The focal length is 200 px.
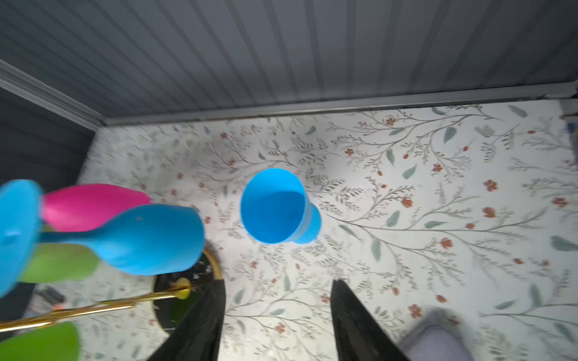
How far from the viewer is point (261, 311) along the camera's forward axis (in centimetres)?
36.0

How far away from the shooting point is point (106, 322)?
45.2cm

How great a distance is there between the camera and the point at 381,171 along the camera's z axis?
36.5 centimetres

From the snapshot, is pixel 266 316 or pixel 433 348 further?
pixel 266 316

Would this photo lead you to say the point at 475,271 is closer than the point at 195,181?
Yes

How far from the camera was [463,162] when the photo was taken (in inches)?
12.98

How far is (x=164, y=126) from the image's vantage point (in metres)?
0.58

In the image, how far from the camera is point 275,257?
37.9 centimetres

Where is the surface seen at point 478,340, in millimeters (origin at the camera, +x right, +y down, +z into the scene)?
(264, 203, 266)

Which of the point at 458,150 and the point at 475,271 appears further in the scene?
the point at 458,150

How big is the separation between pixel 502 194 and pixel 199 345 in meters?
0.43

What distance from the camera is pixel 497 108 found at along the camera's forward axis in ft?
1.10

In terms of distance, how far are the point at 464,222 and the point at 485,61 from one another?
9.59 inches

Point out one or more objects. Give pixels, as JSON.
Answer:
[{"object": "blue wine glass", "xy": [275, 206]}]

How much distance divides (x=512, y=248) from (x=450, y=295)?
0.10 metres

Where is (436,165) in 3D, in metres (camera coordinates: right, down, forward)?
(0.266, -0.017, 0.341)

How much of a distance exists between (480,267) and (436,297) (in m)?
0.07

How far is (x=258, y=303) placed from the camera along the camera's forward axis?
1.198 ft
